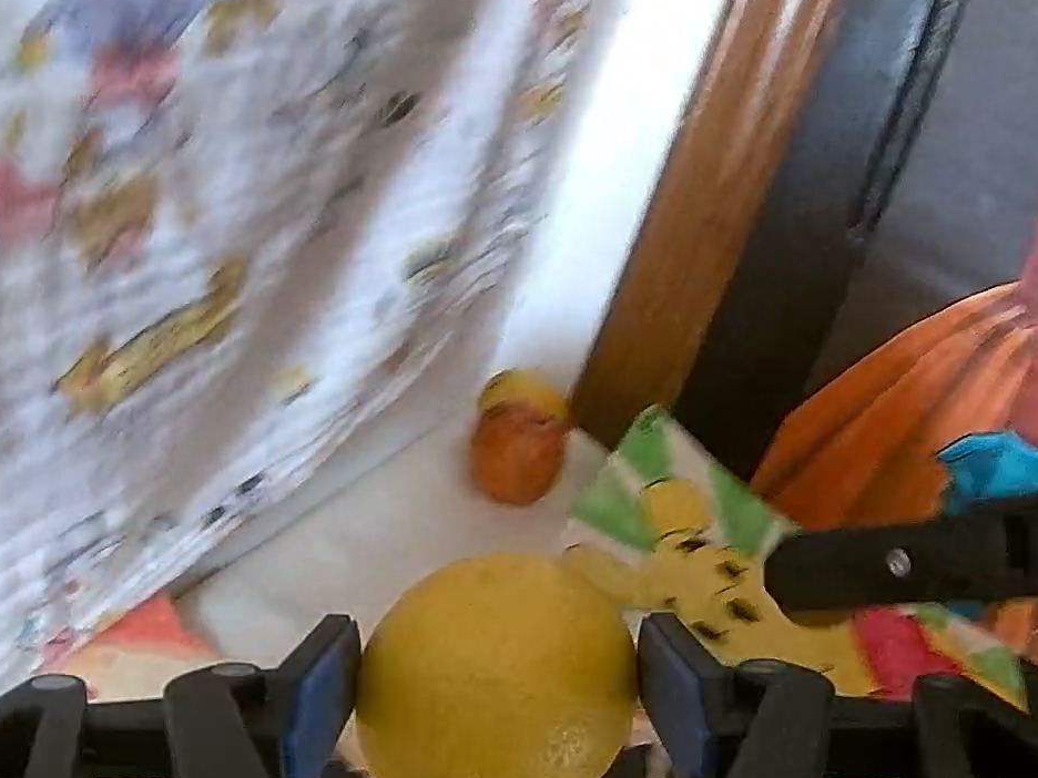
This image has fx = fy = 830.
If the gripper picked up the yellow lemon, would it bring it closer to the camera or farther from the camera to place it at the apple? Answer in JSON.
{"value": "farther"}

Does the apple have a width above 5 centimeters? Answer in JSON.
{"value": true}

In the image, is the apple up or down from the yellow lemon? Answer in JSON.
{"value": "up"}

